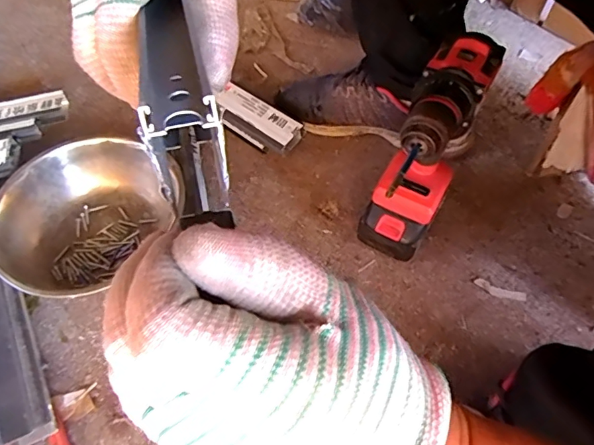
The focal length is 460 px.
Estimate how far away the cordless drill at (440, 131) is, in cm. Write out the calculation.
Edges: (478, 32), (385, 254)
Actual span ≈ 25.1 cm
Span in the image = √((478 − 385)² + (254 − 32)²) = 241 px
Depth = focal length × actual span / span in the image = 460 × 25.1 / 241 = 47.9 cm
